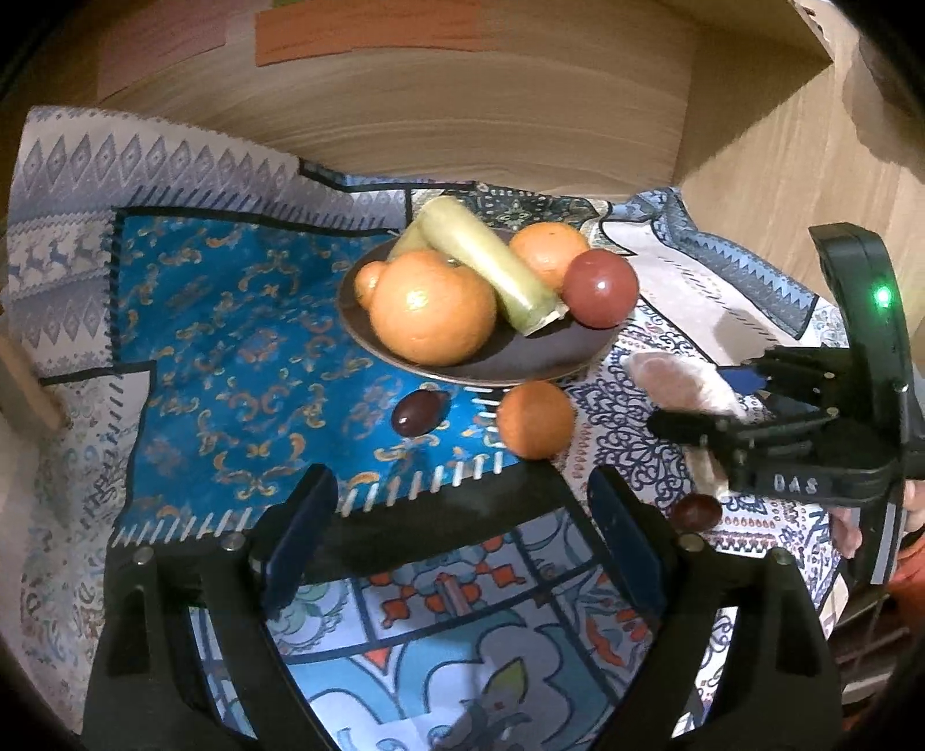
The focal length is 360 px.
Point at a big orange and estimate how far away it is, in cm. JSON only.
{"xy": [432, 311], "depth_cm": 16.1}
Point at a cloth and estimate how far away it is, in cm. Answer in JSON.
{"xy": [178, 264], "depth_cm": 17.1}
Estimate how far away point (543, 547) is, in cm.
13.0
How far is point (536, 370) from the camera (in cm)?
18.8
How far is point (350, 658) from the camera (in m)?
0.087
